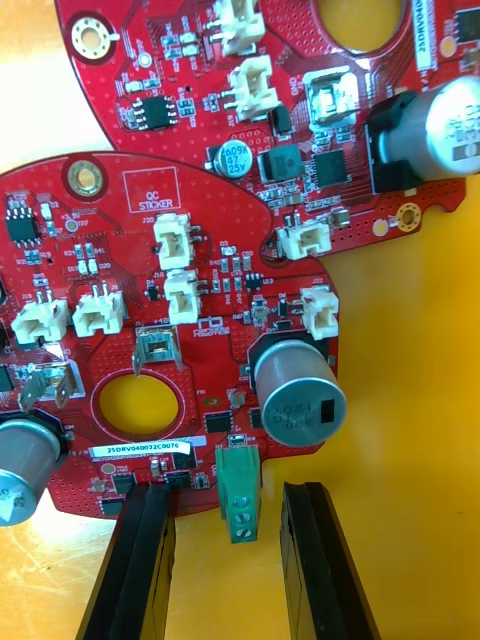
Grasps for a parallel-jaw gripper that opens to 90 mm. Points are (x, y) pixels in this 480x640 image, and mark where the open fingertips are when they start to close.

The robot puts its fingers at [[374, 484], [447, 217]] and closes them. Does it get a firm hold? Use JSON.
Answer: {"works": false, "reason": "misses"}

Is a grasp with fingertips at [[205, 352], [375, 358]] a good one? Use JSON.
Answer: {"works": true}

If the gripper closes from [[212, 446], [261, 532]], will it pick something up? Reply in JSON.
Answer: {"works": false, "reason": "slips"}

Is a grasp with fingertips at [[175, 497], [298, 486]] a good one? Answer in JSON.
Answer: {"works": true}

